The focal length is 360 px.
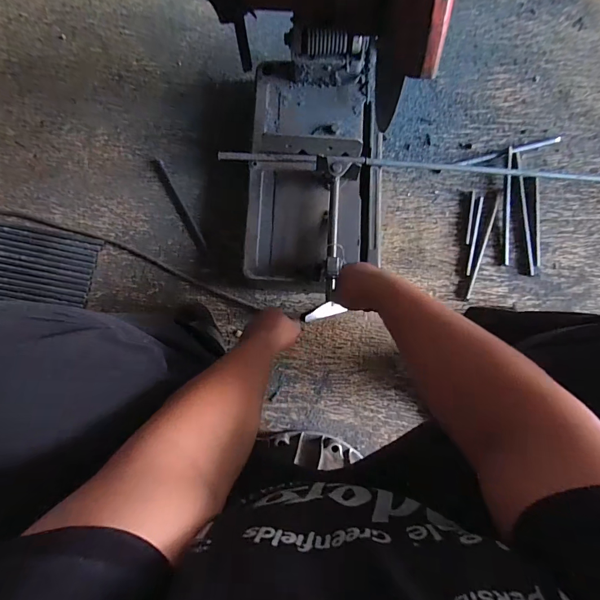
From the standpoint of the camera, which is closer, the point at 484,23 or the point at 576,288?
the point at 576,288

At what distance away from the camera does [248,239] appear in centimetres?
67.3

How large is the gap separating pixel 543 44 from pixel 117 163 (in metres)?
0.947

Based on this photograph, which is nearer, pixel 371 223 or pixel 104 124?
pixel 371 223

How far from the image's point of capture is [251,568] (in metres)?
0.177

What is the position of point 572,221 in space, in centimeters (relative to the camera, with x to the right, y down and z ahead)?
(54.8, -15.8, 73.4)

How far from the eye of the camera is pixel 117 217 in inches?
29.02

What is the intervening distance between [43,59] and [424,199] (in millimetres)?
854

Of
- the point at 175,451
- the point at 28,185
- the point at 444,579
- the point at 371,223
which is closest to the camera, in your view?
the point at 444,579

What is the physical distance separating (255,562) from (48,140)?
2.907 ft

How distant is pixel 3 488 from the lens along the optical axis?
0.797 feet

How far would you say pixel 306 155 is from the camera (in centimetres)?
67.4

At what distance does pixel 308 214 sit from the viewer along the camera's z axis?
676 mm

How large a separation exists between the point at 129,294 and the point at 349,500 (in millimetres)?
616

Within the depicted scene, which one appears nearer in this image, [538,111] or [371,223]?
[371,223]

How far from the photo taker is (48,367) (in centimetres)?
28.9

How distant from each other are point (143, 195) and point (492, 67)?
78.7 cm

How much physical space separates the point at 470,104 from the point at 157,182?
67.9 centimetres

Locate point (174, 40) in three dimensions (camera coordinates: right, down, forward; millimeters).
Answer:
(-272, -563, 790)

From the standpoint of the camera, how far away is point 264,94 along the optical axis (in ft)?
2.313

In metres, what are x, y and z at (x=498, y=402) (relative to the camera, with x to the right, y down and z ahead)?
(0.143, 0.074, 0.262)

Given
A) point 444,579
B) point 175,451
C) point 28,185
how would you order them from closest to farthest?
point 444,579 < point 175,451 < point 28,185

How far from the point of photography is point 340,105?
703 millimetres
